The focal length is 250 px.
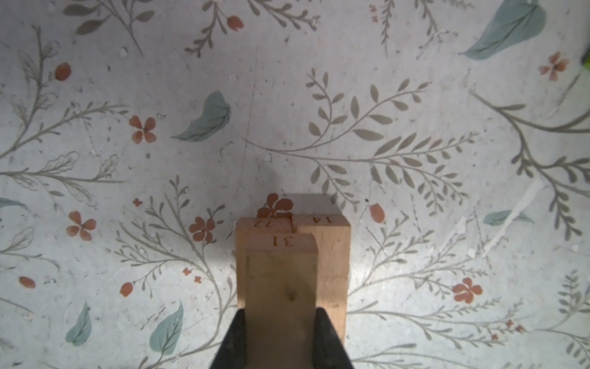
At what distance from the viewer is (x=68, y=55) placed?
98 mm

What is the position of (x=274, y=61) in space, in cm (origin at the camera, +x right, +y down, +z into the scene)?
(-0.9, -4.9, 10.4)

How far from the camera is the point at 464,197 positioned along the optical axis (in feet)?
0.402

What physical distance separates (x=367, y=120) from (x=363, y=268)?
0.219 feet

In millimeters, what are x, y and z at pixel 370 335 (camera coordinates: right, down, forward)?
(39, 75, 136)

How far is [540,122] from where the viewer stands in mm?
117

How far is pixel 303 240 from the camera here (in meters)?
0.091

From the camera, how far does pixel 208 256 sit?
0.395ft

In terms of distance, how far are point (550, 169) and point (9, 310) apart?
10.75 inches

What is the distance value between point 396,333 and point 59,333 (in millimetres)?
178

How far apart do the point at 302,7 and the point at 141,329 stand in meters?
0.164

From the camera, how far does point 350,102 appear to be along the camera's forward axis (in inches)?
4.32

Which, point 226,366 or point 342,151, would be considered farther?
point 342,151

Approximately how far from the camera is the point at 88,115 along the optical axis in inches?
4.06

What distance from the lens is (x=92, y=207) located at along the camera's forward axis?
11.2 cm

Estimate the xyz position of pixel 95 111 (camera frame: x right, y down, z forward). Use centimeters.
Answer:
(-8.7, -3.0, 10.3)

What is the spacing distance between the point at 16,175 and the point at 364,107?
0.161m

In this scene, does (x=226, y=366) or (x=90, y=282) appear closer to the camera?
(x=226, y=366)

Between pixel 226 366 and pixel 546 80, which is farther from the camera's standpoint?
pixel 546 80

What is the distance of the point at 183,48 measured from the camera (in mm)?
100

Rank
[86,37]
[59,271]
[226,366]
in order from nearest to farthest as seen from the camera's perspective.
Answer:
[226,366], [86,37], [59,271]

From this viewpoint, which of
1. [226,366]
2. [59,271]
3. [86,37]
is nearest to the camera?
[226,366]

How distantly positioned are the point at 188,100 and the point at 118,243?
7.4 cm
